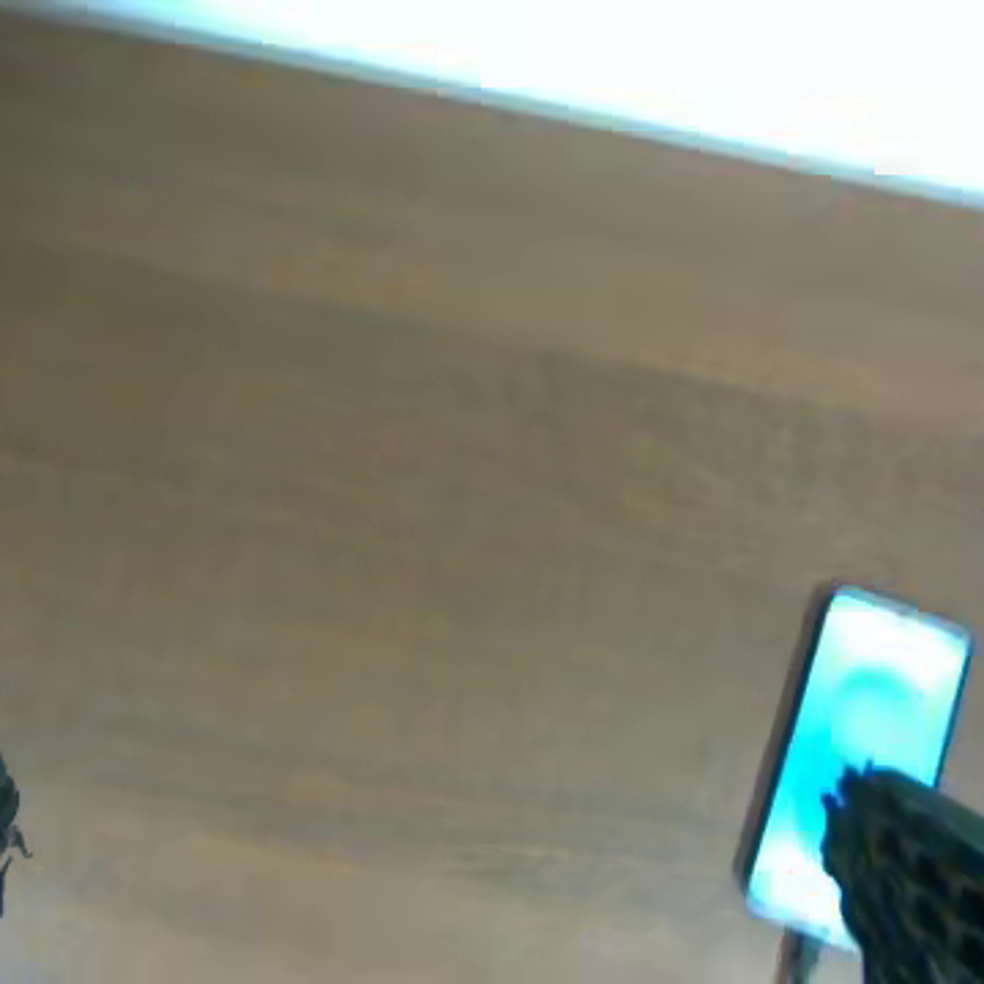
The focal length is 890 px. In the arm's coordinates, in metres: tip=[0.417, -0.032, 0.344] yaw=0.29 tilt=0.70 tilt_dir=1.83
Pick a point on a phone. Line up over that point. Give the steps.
Phone: at (851, 753)
Going straight down, the gripper lands at: (412, 732)
Error right in the image ≈ 0.219 m
Error up in the image ≈ -0.008 m
Image right, in the arm's axes = (cos(yaw), sin(yaw)) = (cos(0.29), sin(0.29)) = (0.958, 0.286)
Image up, in the arm's axes = (-sin(yaw), cos(yaw)) = (-0.286, 0.958)
Move = error right × image right + error up × image up = 0.219 × (0.958, 0.286) + (-0.008) × (-0.286, 0.958) = (0.212, 0.055) m
Target = tip + move = (0.417, -0.032) + (0.212, 0.055) = (0.629, 0.023) m
Length of the move = √(0.212² + 0.055²) = 0.219 m
Already lined up (within 0.02 m)? 0.219 ≥ 0.02, so no
